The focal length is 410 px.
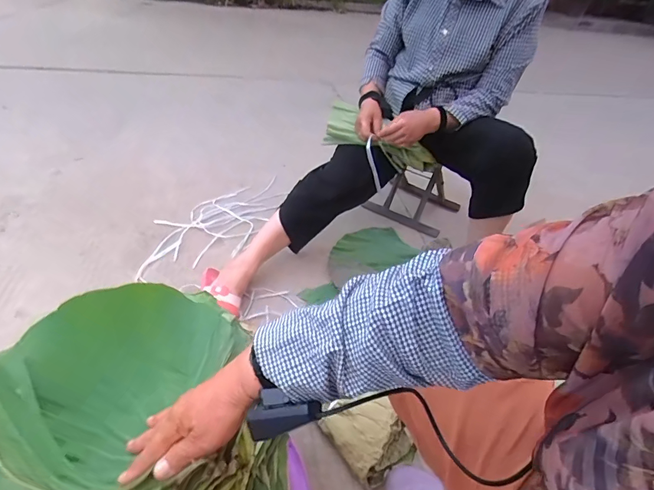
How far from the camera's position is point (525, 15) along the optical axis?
1.154m

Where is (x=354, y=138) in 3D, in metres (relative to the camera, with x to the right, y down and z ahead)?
(0.087, -0.335, 1.277)

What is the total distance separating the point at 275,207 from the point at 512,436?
1260 mm

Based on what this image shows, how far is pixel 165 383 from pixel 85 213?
3.568 ft

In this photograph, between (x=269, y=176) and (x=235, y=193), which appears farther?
(x=269, y=176)

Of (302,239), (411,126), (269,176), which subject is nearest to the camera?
(411,126)

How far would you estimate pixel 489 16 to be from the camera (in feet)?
3.881

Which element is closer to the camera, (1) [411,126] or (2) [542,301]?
(2) [542,301]

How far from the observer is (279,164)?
215.1cm

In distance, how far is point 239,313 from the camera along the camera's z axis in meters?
1.093

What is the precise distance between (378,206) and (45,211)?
47.68 inches

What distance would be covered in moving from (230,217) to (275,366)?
1.152 meters

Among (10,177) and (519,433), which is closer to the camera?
(519,433)

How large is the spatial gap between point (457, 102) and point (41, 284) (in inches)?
51.63

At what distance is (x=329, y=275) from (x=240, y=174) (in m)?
1.081

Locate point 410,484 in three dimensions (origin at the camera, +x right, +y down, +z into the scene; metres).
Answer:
(0.153, 0.442, 0.748)

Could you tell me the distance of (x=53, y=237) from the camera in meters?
1.320

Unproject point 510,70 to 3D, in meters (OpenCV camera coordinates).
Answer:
(0.547, -0.520, 1.211)

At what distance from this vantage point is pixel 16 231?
134.7 centimetres

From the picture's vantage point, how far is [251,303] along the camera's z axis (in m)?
1.161

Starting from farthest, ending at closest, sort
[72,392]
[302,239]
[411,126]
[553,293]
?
[302,239] > [411,126] > [72,392] > [553,293]

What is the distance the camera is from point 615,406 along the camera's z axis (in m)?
0.281

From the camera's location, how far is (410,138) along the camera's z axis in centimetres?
115.3
